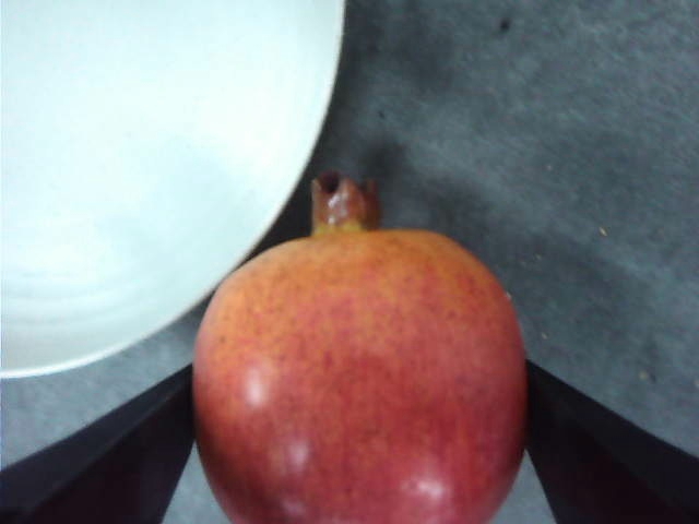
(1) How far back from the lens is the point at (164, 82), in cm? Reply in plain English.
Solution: Measured from the camera, the point at (164, 82) is 14.6cm away.
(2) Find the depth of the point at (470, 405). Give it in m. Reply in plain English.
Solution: The z-distance from the camera to the point at (470, 405) is 0.086m.
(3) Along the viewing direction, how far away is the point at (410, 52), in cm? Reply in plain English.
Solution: From the lens, the point at (410, 52) is about 14.5cm away.
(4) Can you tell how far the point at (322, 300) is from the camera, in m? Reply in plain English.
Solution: The point at (322, 300) appears at a camera distance of 0.088m.
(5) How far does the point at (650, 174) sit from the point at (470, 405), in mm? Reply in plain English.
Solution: The point at (470, 405) and the point at (650, 174) are 100mm apart.
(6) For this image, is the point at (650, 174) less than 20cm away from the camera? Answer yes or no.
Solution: yes
